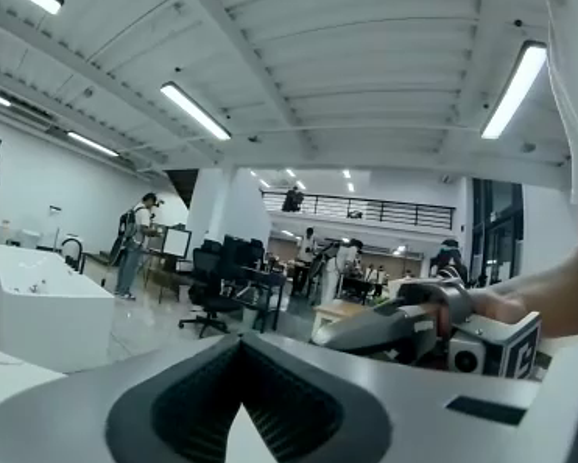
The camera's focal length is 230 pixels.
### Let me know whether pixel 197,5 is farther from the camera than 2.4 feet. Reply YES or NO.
YES.

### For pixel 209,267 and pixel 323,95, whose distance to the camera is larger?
Pixel 209,267.

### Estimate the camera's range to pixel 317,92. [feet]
8.2 feet.

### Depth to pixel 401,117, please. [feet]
8.9 feet.

